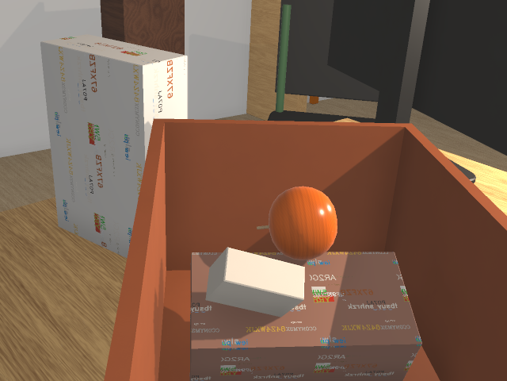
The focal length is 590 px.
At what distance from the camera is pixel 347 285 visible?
482 millimetres

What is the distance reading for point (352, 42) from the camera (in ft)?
3.415

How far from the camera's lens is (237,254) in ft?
1.381

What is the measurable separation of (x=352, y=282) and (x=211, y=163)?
0.192 meters

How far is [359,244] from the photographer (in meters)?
0.647

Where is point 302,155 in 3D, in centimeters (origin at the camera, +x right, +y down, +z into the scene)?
(4.9, -3.5, 59.7)

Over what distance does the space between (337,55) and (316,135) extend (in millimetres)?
552

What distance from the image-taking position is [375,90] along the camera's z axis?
200.5cm

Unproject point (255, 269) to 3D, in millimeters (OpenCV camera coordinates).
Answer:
(1, 56, 421)

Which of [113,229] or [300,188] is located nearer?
[300,188]

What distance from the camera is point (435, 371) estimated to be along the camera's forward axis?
516 millimetres

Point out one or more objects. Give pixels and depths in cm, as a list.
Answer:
- box (314, 336): 44.6 cm

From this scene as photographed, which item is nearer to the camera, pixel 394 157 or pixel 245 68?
pixel 394 157

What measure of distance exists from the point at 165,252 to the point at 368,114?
317.4 cm

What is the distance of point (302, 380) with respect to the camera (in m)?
0.477

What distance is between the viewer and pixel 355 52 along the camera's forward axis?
1037 mm

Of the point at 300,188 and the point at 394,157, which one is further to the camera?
the point at 394,157

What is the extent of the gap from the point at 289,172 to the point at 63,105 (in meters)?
0.254
